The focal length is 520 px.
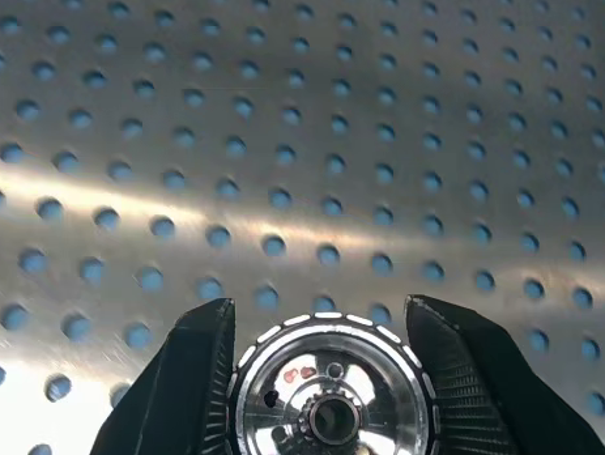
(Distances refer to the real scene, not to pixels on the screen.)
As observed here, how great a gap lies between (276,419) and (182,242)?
87mm

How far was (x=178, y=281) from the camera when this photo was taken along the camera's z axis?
0.507 ft

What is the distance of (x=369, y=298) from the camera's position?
6.61 inches

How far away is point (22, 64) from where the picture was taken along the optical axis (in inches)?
6.89

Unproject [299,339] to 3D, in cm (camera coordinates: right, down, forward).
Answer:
(-0.1, 1.9, 8.8)

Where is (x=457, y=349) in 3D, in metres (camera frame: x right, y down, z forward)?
(0.024, 0.019, 0.082)

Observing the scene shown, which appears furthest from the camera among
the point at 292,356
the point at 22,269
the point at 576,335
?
the point at 576,335

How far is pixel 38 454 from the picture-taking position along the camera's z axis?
12.5cm

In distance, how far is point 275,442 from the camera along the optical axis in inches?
3.27

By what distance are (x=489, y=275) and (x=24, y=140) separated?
0.163 metres

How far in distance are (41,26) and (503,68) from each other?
7.45 inches

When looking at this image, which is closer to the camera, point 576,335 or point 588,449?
point 588,449

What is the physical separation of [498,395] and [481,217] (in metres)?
0.132

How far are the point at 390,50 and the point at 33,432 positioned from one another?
0.191 metres

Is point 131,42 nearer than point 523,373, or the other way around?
point 523,373

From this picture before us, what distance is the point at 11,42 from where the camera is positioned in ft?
0.583

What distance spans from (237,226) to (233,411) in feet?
0.293

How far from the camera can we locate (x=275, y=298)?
0.159 meters

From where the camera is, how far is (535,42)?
0.247m

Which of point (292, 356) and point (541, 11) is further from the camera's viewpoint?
point (541, 11)

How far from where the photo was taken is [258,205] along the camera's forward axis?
0.173 metres

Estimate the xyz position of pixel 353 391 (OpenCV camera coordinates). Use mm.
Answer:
(8, 27, 85)

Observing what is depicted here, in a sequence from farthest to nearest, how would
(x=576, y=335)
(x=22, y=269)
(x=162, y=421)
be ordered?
(x=576, y=335), (x=22, y=269), (x=162, y=421)
